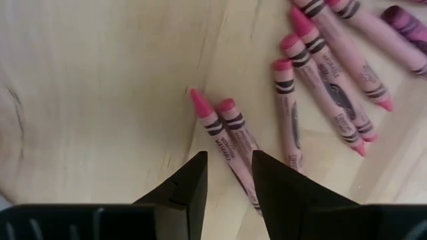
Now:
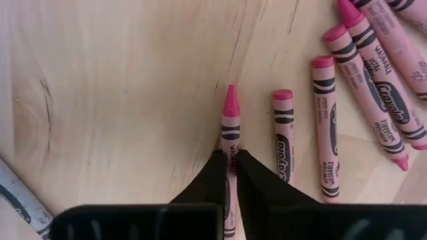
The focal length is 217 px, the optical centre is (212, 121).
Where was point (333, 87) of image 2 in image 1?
[293, 88]
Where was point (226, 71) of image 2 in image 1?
[194, 75]
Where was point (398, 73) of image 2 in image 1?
[348, 74]
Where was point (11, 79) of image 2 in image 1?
out of view
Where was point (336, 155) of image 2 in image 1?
[299, 148]
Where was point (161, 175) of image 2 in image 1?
[138, 175]
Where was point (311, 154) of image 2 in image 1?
[277, 148]
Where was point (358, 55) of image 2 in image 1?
[312, 59]
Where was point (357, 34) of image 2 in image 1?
[309, 41]
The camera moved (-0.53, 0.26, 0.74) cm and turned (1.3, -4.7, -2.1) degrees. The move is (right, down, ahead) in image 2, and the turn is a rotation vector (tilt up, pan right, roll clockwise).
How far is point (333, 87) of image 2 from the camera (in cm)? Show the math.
Match in image 1: (293, 88)
Lens distortion: small
Corrected for the turn = (293, 88) rotated by (-1.3, 4.7, 2.1) degrees = (315, 95)
Shift in x = 315 - 333 = -18 px
Pixels from centre = 315 - 212 = 103 px
Depth = (focal length * move right - pixels from centre * move ahead) / shift = (217 * (-0.53) - 103 * 0.74) / (-18) = (-115.01 - 76.22) / (-18) = -191.23 / (-18) = 10.6 cm
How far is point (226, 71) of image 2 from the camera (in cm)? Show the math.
Match in image 1: (194, 75)
Lens distortion: small
Corrected for the turn = (194, 75) rotated by (-1.3, 4.7, 2.1) degrees = (213, 80)
Shift in x = 213 - 226 = -13 px
Pixels from centre = 213 - 212 = 1 px
Depth = (focal length * move right - pixels from centre * move ahead) / shift = (217 * (-0.53) - 1 * 0.74) / (-13) = (-115.01 - 0.74) / (-13) = -115.75 / (-13) = 8.9 cm
